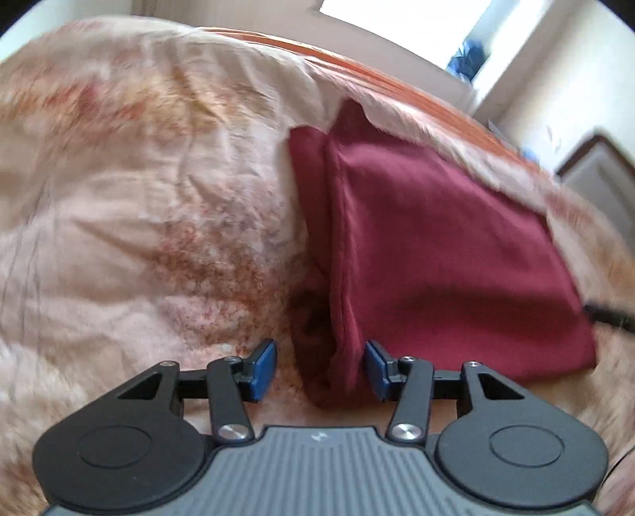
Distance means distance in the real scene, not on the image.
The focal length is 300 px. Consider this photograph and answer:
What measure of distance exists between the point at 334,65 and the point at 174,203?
979mm

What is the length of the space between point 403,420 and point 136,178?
18.9cm

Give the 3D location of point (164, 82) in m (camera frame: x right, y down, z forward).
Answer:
(-0.146, -0.176, 0.197)

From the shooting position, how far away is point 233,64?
24.9 cm

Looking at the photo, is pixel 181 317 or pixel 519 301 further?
pixel 519 301

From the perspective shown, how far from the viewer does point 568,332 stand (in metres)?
0.269

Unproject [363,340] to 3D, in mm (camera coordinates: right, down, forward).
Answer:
(21, 37, 174)

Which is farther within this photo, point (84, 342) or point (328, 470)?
point (84, 342)

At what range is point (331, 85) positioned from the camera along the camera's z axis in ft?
1.008

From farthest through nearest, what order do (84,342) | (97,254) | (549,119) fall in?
1. (549,119)
2. (97,254)
3. (84,342)

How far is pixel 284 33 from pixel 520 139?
207.4cm

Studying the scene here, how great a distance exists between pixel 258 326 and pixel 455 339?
0.459ft

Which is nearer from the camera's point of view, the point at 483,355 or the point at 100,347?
the point at 100,347

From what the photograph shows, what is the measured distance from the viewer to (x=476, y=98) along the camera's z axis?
2078 mm

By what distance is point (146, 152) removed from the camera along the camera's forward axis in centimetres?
16.4

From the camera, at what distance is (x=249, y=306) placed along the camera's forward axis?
165 mm

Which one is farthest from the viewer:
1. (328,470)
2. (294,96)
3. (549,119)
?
(549,119)

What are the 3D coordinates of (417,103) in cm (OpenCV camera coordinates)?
(32.1, -62.6, 91.0)

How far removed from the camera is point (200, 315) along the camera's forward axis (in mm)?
147

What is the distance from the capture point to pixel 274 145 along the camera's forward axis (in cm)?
22.4

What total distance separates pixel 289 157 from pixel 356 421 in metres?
0.195

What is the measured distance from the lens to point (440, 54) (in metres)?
2.122

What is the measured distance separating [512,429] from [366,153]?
233 millimetres
